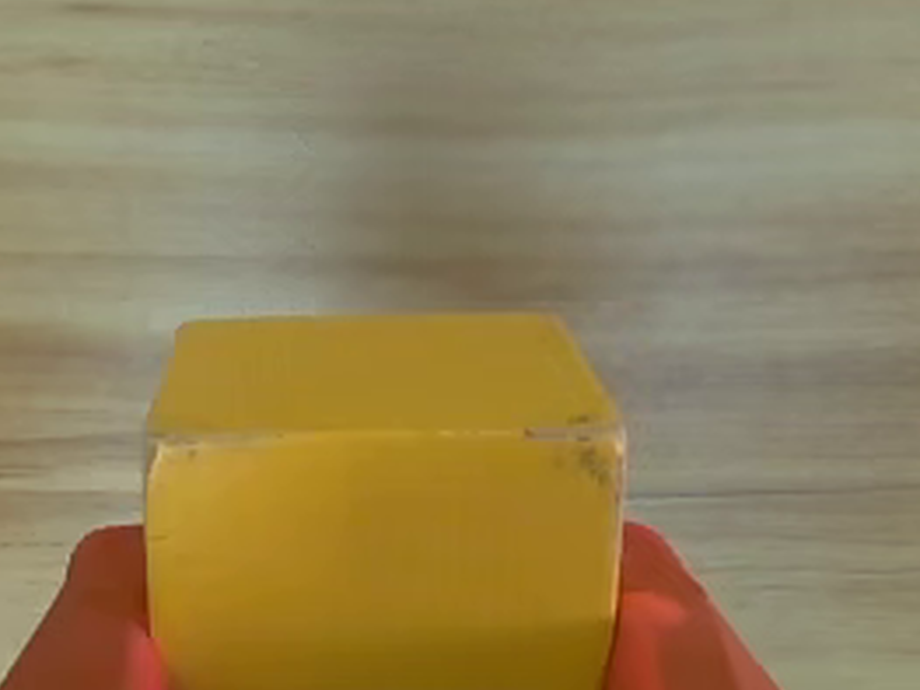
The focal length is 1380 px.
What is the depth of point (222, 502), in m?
0.118
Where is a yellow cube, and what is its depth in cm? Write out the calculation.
Pixel: (379, 495)
Opposite edges: (152, 586), (613, 586)
Size in pixels = 613 - 152 = 461 px
True size ≈ 4.0 cm
Depth = focal length · true size / size in pixels = 1380 · 4.0 / 461 = 12.0 cm
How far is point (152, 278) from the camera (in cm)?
25.3
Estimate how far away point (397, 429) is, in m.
0.117
